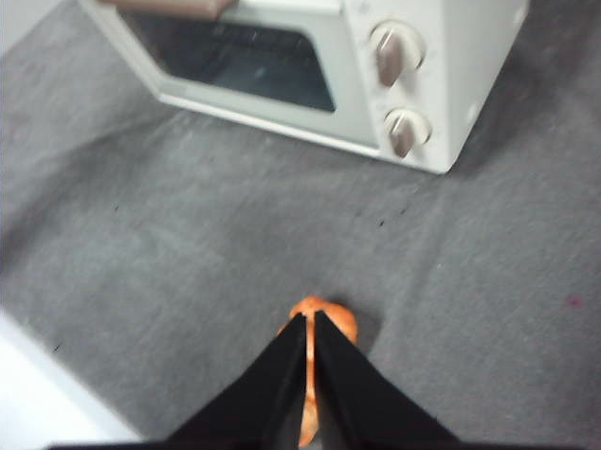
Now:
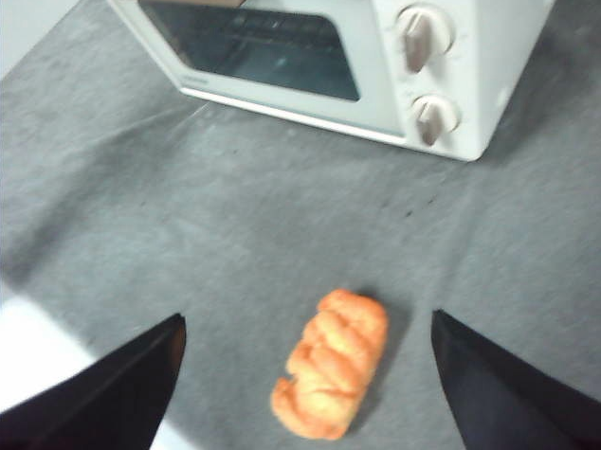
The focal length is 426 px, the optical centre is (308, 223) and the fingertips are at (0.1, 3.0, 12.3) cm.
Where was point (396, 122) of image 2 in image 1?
[370, 134]
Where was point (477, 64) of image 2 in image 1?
[446, 81]
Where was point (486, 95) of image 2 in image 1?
[456, 110]
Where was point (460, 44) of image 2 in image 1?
[430, 60]
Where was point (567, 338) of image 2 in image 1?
[529, 346]
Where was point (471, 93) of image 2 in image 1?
[441, 108]
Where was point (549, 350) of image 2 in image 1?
[511, 357]
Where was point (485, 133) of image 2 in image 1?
[455, 147]
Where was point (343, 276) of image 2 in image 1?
[316, 283]
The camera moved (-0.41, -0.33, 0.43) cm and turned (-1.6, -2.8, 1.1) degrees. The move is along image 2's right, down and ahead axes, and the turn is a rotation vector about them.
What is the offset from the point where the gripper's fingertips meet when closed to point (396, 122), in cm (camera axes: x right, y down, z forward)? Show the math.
In image 1: (370, 134)
Lens distortion: small
Without the rotation = (370, 134) rotated by (1.6, 2.8, -1.1) degrees = (390, 119)
Shift in x = 390 - 396 = -6 px, too small to triangulate
Depth ~ 35.6 cm
Right of the camera = (x - centre x) * depth / focal length = (396 - 308) * 35.6 / 426 = 7.4 cm
Down from the camera = (y - centre y) * depth / focal length = (122 - 223) * 35.6 / 426 = -8.4 cm
Offset = (right, down, depth) - fingertips = (7.4, -8.4, 35.6) - (0.1, 3.0, 12.3) = (7.3, -11.4, 23.3) cm
Between the fingers? no
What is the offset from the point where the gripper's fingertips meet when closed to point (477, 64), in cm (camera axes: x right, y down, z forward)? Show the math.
In image 1: (446, 81)
Lens distortion: small
Without the rotation = (446, 81) rotated by (1.6, 2.8, -1.1) degrees = (468, 62)
Shift in x = 468 - 477 = -9 px, too small to triangulate
Depth ~ 26.2 cm
Right of the camera = (x - centre x) * depth / focal length = (477 - 308) * 26.2 / 426 = 10.4 cm
Down from the camera = (y - centre y) * depth / focal length = (64 - 223) * 26.2 / 426 = -9.8 cm
Offset = (right, down, depth) - fingertips = (10.4, -9.8, 26.2) - (0.1, 3.0, 12.3) = (10.3, -12.8, 13.9) cm
Between the fingers? no
